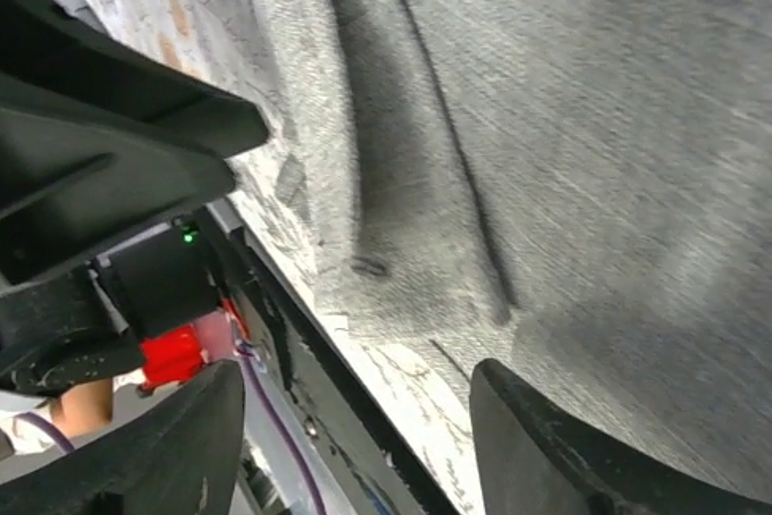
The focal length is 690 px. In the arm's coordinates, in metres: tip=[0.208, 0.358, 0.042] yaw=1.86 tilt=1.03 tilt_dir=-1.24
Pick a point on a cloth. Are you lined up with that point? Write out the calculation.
Cloth: pixel (641, 173)
Spot straight below the gripper: (480, 305)
Error right in the picture ≈ 0.023 m
Error up in the picture ≈ 0.058 m
Picture right, in the arm's axes = (cos(yaw), sin(yaw)) = (cos(1.86), sin(1.86)) = (-0.285, 0.958)
Picture up, in the arm's axes = (-sin(yaw), cos(yaw)) = (-0.958, -0.285)
Move = error right · picture right + error up · picture up = 0.023 · (-0.285, 0.958) + 0.058 · (-0.958, -0.285) = (-0.062, 0.006) m
Target = tip + move = (0.208, 0.358) + (-0.062, 0.006) = (0.146, 0.364) m
Length of the move = √((-0.062)² + 0.006²) = 0.062 m
Lined up (within 0.02 m)? 0.062 ≥ 0.02, so no
